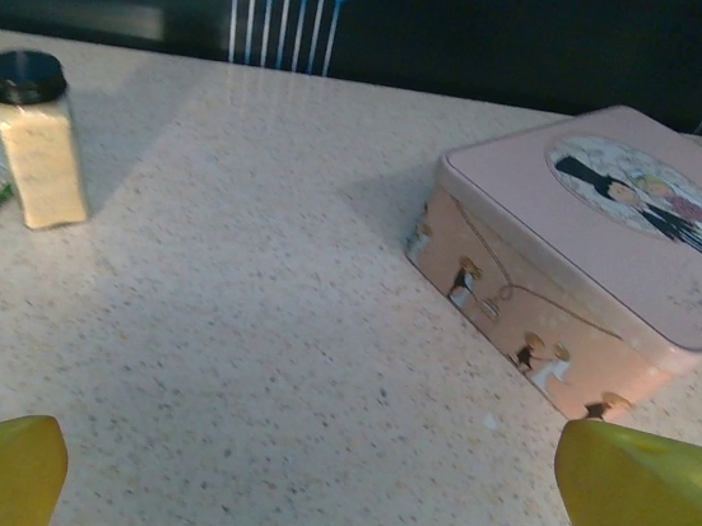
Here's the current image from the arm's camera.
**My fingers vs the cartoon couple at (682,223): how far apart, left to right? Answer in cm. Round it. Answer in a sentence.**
Relative to the jaws, the side-to-side position of the cartoon couple at (682,223) is 23 centimetres to the right.

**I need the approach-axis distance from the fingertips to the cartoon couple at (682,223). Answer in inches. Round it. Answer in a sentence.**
Depth-wise, along the approach, the cartoon couple at (682,223) lies in front of the fingers by 9 inches.

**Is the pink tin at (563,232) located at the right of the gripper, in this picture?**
Yes

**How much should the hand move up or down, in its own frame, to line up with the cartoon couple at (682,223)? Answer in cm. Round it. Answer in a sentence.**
The TCP, moving up or down in gripper coordinates to center on the cartoon couple at (682,223), needs to go 4 centimetres down.

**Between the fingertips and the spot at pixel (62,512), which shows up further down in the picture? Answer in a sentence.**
In the picture, the spot at pixel (62,512) appears further down.

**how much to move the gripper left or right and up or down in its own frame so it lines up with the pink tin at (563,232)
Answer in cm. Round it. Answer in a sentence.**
In the gripper's own frame, pointing the fingers straight at the pink tin at (563,232) calls for a shift of 14 centimetres to the right and 4 centimetres down.

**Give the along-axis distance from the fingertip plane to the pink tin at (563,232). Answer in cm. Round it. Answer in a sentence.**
For the fingertips to be even with the pink tin at (563,232), the arm must advance 19 centimetres.

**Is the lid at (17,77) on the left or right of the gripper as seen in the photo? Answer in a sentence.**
The lid at (17,77) is positioned to the gripper's left.

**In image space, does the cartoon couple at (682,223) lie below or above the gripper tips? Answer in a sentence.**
The cartoon couple at (682,223) appears above the gripper tips in the photo.

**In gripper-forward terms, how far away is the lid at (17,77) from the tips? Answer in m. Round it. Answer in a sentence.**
For the fingertips to be even with the lid at (17,77), the arm must advance 0.22 metres.

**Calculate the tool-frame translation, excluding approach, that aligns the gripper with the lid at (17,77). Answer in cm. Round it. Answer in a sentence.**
The in-plane displacement from the gripper axis to the lid at (17,77) amounts to 16 centimetres to the left and 4 centimetres up.

